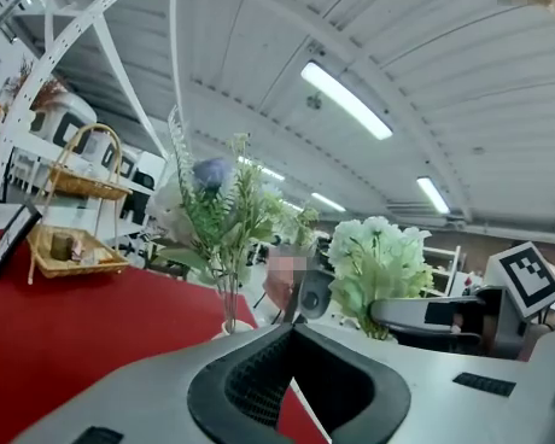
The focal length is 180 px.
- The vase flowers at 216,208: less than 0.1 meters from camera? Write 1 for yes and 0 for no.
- 0
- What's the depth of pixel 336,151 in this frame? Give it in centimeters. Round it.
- about 324 centimeters
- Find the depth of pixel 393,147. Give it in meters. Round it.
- about 2.42 meters
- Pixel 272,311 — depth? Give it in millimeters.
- about 2345 millimeters
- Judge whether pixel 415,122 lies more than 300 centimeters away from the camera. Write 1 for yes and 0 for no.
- 0
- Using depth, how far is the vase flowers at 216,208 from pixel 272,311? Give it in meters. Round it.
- about 2.52 meters
